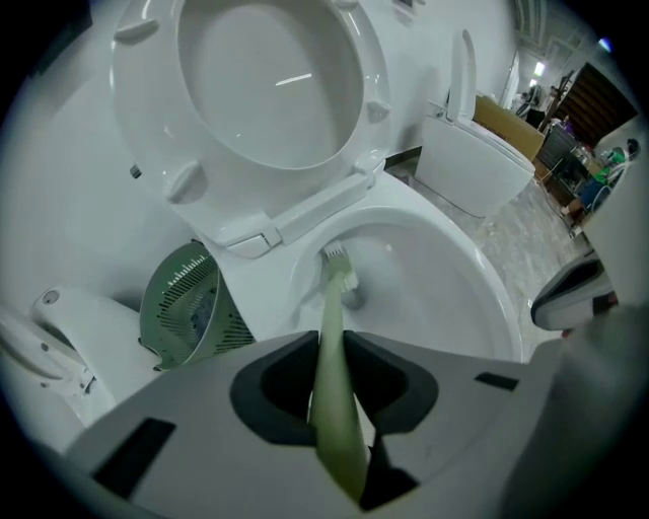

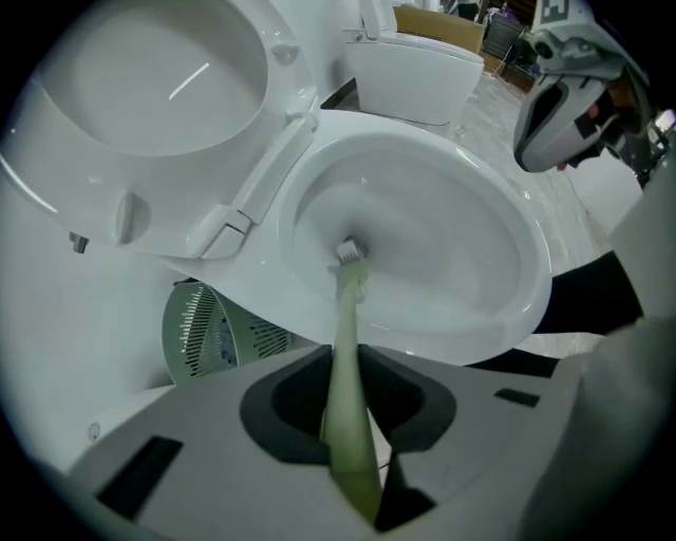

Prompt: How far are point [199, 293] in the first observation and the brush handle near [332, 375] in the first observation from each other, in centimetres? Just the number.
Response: 68.4

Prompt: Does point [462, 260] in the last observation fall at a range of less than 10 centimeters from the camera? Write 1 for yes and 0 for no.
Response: 0

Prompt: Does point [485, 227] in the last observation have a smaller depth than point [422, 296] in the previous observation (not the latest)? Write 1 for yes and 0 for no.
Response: 1

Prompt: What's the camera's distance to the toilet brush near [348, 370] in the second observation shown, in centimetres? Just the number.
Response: 8.9

